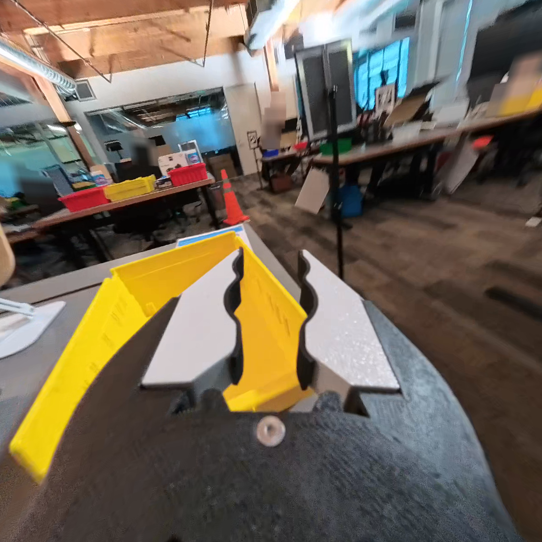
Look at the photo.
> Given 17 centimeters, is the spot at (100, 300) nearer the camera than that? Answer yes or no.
No
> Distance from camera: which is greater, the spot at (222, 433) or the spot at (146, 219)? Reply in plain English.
The spot at (146, 219), by depth.
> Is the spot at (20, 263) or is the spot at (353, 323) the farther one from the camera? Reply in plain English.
The spot at (20, 263).
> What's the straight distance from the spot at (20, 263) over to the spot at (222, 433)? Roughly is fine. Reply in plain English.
About 426 centimeters apart.
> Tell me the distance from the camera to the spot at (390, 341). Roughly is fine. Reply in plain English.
Close to 7 centimeters.
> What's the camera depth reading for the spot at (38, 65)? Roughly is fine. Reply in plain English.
Approximately 389 centimeters.
